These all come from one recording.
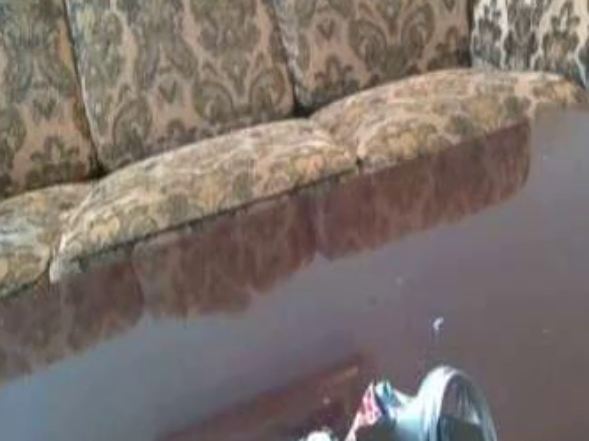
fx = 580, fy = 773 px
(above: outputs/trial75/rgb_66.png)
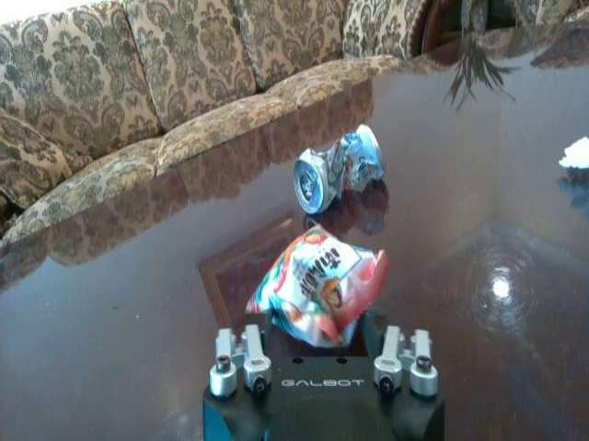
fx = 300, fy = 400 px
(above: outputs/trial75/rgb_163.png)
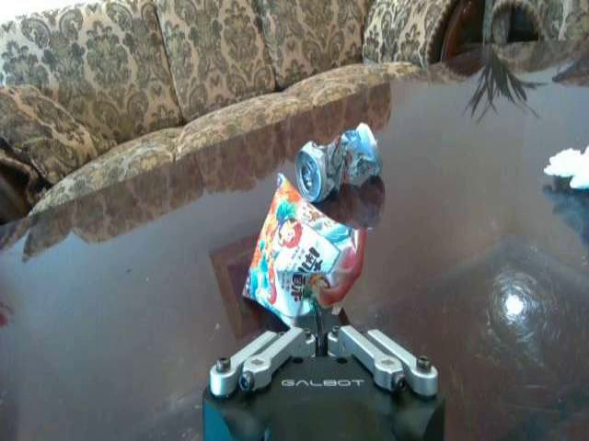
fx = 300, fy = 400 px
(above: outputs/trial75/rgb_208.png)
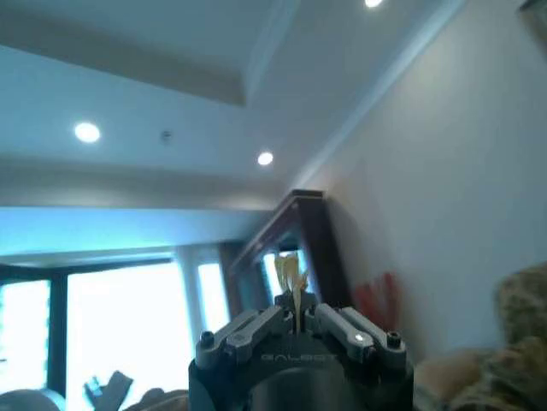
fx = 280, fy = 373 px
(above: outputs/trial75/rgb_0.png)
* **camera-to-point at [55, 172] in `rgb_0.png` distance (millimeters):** 2220
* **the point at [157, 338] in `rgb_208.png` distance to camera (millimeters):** 271
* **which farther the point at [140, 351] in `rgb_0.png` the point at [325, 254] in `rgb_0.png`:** point at [140, 351] in `rgb_0.png`
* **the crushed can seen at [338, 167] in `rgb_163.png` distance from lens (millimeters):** 378
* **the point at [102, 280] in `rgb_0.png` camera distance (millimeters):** 3220
